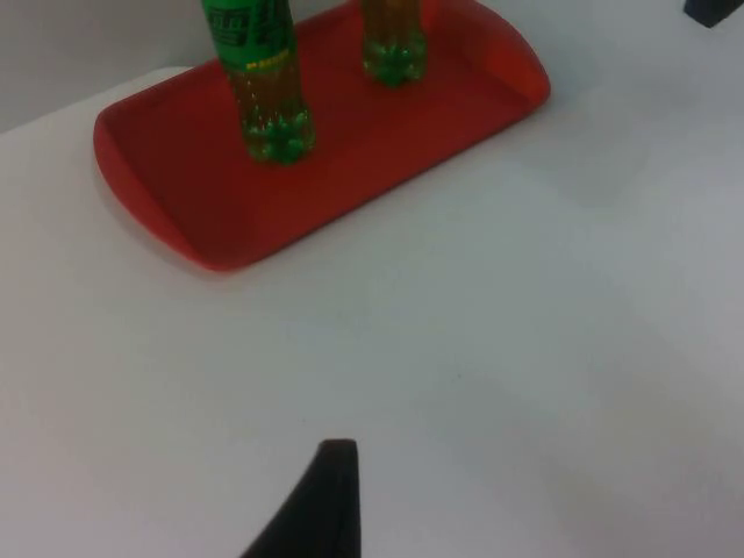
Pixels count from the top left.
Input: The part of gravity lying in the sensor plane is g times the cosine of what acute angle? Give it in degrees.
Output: 49°
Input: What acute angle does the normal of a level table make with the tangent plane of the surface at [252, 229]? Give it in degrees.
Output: 89°
